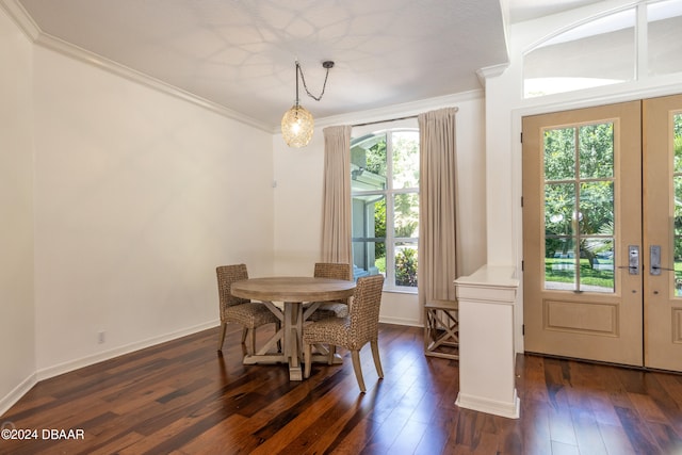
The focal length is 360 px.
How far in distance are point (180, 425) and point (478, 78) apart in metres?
4.11

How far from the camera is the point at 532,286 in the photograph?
11.7ft

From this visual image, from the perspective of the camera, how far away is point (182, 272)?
4297 mm

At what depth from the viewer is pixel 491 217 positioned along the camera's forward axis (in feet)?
12.1

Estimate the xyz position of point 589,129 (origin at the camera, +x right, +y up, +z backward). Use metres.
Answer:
(2.29, 0.90, -3.33)

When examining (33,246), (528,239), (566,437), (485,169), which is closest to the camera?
(566,437)

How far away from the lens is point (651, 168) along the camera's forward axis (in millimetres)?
3086

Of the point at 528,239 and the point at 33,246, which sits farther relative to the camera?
the point at 528,239

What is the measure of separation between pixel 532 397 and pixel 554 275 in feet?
4.32

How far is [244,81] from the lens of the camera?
157 inches

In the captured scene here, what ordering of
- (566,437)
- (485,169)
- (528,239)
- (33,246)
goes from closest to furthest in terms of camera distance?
(566,437) → (33,246) → (528,239) → (485,169)

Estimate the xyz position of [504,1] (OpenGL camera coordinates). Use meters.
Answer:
(1.27, 1.76, -2.82)

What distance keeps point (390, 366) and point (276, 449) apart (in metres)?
1.51

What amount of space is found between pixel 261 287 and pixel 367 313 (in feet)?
3.12

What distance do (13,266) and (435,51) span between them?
3832mm

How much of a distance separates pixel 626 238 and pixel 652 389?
1.23 meters

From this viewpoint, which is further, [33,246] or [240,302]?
[240,302]

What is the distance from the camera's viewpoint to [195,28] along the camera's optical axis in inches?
114

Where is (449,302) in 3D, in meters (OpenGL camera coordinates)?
(1.17, -0.81, -3.92)

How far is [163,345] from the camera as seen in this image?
3.91 meters

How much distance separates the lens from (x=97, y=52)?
3295 mm

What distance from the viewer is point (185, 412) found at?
2.46 m

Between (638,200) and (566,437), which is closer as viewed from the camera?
(566,437)
